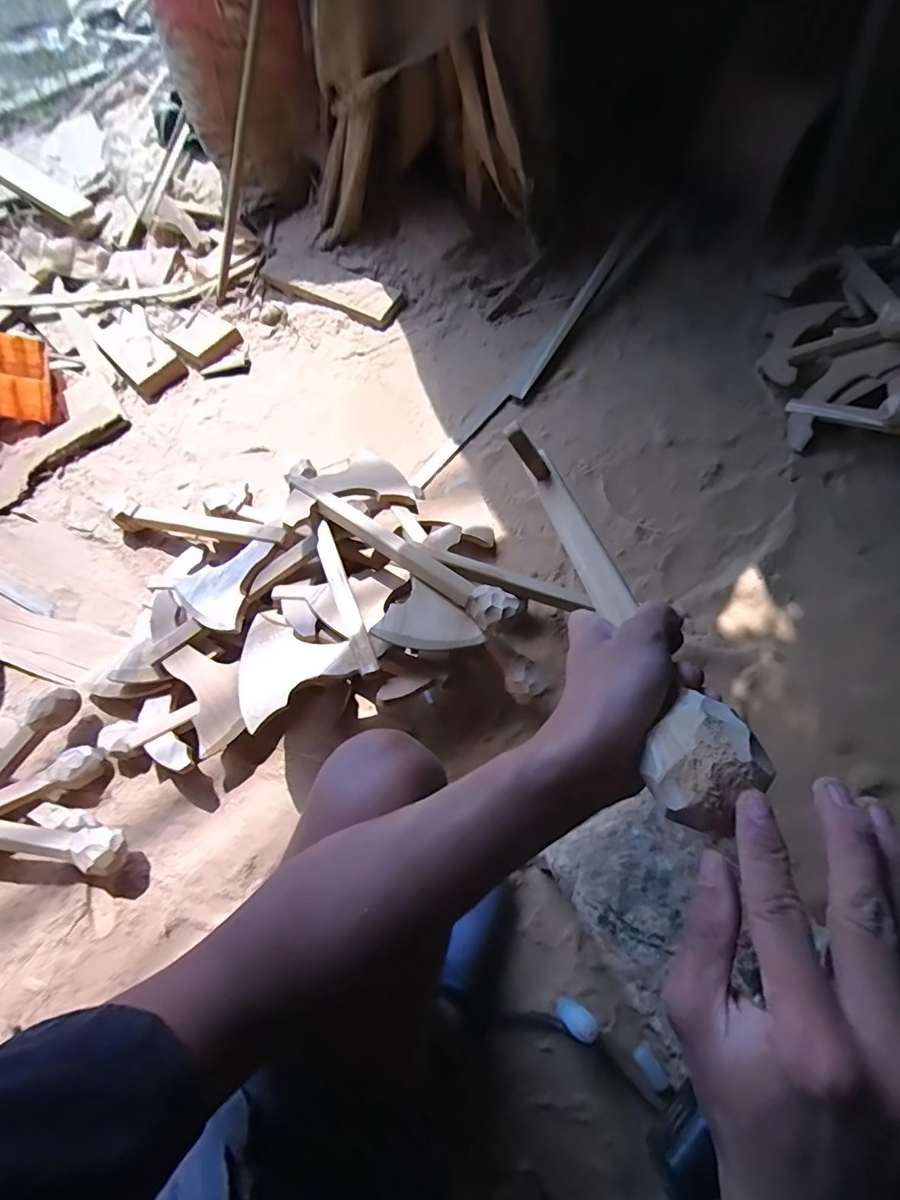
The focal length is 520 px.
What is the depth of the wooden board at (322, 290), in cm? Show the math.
Edges: (266, 260), (399, 311)
Actual span ≈ 30.3 cm
Span in pixels = √((399 - 266)² + (311 - 260)²) = 142 px
Distance from the camera = focal length × actual span / span in pixels = 520 × 30.3 / 142 = 111.0 cm
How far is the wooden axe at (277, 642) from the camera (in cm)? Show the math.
Edges: (322, 520), (250, 733)
Actual span ≈ 30.5 cm
Span in pixels = √((322 - 250)² + (733 - 520)²) = 225 px
Distance from the camera = focal length × actual span / span in pixels = 520 × 30.5 / 225 = 70.5 cm
